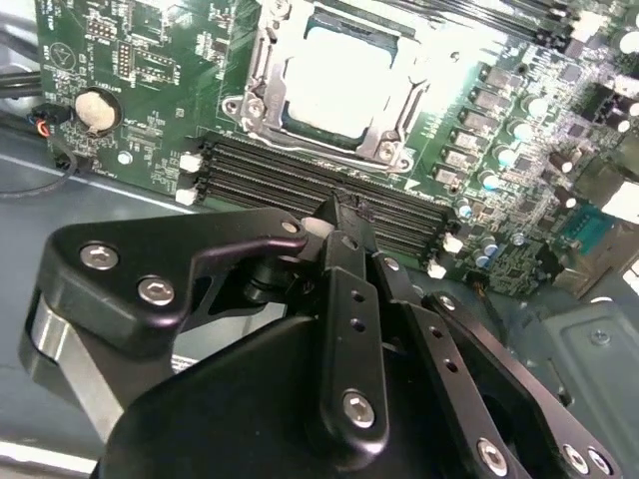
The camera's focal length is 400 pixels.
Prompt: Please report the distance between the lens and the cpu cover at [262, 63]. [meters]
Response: 0.182 m.

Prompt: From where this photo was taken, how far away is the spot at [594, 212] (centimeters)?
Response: 21.4 cm.

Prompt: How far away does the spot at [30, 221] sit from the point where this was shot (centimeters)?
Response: 18.6 cm.

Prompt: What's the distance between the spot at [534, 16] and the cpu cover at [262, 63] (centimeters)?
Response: 12.0 cm.

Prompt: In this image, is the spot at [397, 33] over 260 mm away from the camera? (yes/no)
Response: No.

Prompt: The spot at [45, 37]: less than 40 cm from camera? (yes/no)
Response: Yes.

